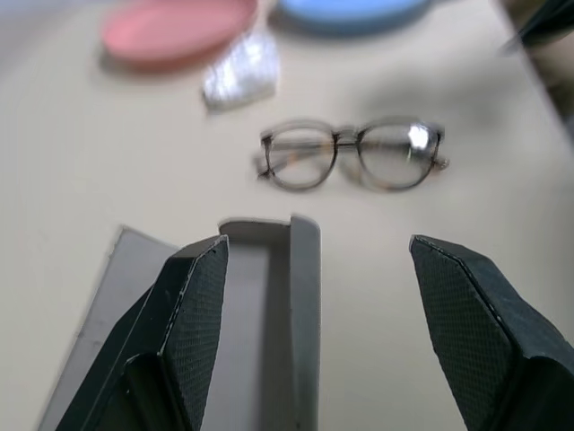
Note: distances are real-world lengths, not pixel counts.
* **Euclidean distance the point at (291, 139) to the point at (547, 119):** 0.189 m.
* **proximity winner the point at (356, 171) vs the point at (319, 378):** The point at (319, 378).
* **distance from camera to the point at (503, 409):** 0.062 m.
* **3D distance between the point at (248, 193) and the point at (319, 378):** 0.139 m.
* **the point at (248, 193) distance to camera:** 0.259 m.
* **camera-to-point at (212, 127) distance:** 0.319 m.
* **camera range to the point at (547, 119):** 0.256 m.
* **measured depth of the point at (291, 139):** 0.287 m.
